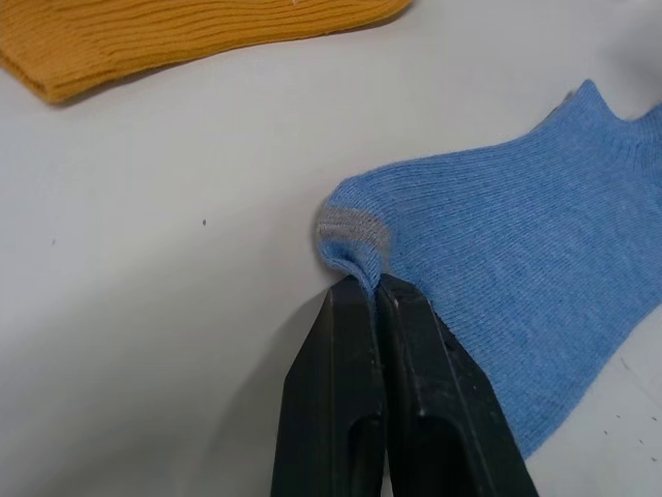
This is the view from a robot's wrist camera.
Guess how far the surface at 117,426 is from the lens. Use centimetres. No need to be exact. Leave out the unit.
8
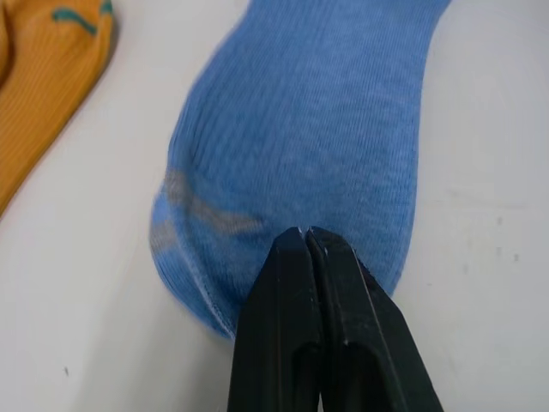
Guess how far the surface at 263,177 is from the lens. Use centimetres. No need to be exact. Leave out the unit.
11
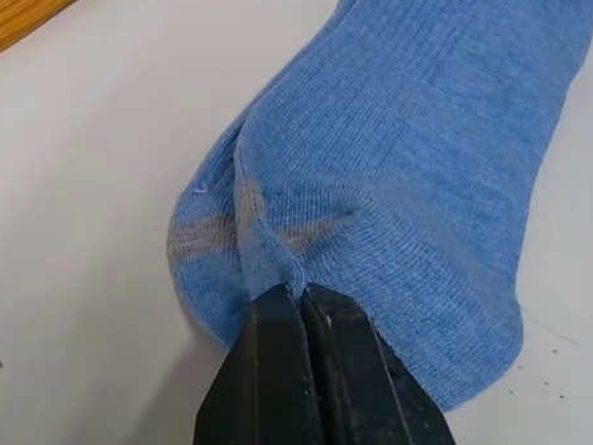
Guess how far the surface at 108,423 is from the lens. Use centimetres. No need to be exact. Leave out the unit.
9
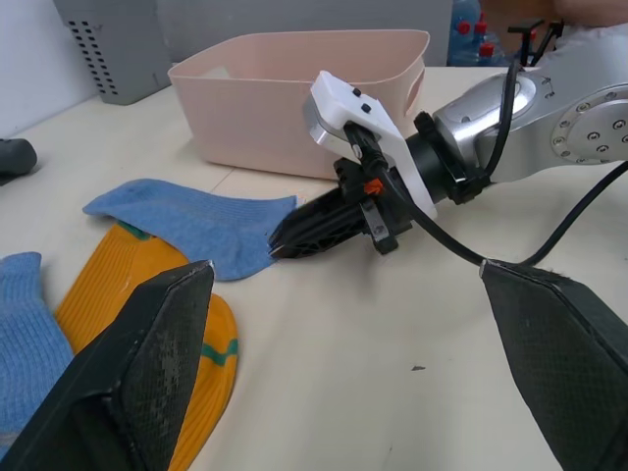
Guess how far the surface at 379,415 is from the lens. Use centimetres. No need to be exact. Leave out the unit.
19
